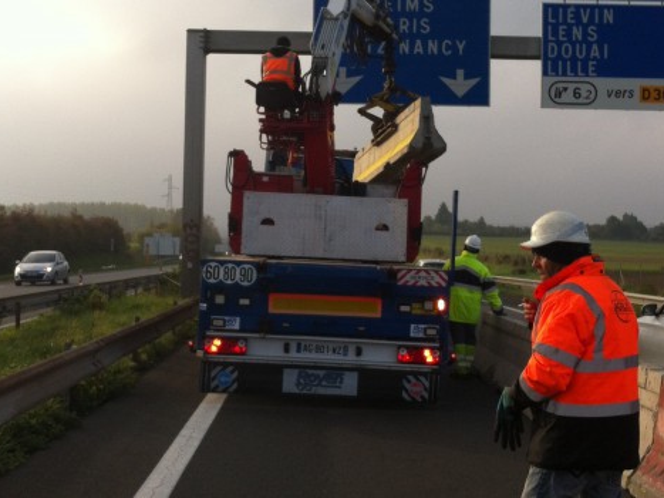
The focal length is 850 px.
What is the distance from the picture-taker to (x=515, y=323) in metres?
10.5

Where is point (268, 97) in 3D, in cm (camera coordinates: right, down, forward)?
(-71, -168, 944)

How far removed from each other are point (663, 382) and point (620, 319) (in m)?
2.88

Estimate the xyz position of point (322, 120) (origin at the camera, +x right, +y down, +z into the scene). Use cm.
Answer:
(-11, -147, 973)

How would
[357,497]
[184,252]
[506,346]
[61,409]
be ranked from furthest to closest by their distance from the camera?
[184,252], [506,346], [61,409], [357,497]

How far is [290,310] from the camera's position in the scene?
27.1 ft

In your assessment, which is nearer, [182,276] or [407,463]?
[407,463]

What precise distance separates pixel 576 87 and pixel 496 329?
6.36m

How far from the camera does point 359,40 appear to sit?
11.5m

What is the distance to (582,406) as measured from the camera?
3317mm

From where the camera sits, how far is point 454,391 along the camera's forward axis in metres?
10.4

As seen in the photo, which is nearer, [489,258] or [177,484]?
[177,484]

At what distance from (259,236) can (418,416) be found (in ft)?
8.04

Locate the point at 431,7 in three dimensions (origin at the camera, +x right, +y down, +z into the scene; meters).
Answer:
(1.82, -4.40, 15.47)

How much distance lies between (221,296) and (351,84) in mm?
8368

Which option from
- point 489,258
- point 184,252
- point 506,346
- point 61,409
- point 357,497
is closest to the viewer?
point 357,497

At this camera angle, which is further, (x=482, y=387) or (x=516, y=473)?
(x=482, y=387)

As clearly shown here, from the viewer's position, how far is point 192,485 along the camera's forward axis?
5.85 m

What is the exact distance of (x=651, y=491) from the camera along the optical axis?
18.5ft

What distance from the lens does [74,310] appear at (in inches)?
821

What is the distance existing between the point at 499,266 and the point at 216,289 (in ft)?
172

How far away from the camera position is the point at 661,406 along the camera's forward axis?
595cm

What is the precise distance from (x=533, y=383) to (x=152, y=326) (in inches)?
353
